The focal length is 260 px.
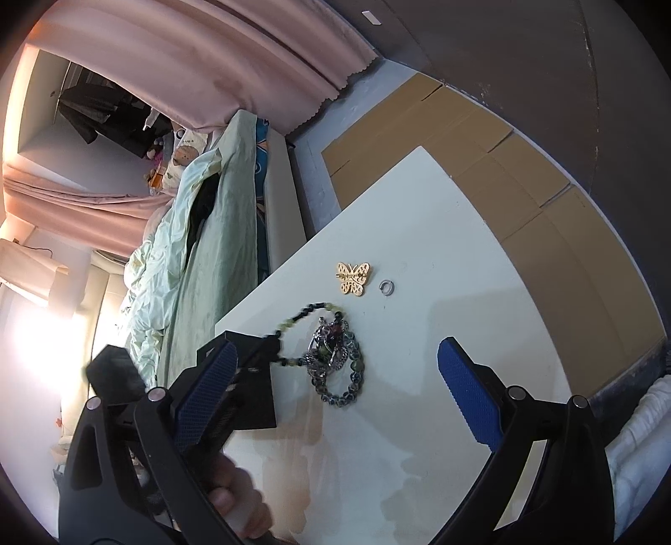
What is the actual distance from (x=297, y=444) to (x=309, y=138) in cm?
157.4

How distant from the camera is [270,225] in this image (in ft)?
2.646

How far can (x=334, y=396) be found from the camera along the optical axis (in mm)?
212

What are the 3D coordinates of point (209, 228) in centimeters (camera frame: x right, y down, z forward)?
(-38.5, -12.4, 70.9)

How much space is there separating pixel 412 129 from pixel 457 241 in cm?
89.5

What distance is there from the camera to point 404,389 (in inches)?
6.87

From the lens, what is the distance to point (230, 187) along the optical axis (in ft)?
2.480

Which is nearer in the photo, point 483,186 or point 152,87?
point 483,186

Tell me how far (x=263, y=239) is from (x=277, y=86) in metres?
1.040

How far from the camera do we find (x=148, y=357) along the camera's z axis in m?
0.821

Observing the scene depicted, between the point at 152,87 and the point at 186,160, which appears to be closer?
the point at 152,87

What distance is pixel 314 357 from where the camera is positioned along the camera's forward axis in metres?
0.227

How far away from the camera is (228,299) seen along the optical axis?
1.698ft

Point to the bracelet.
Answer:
[312,310]

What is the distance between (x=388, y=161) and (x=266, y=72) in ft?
3.048

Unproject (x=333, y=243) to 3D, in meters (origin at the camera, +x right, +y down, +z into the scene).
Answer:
(-0.003, -0.028, 0.281)

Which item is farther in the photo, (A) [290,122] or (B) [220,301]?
(A) [290,122]

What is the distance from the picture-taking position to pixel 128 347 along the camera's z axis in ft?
3.283
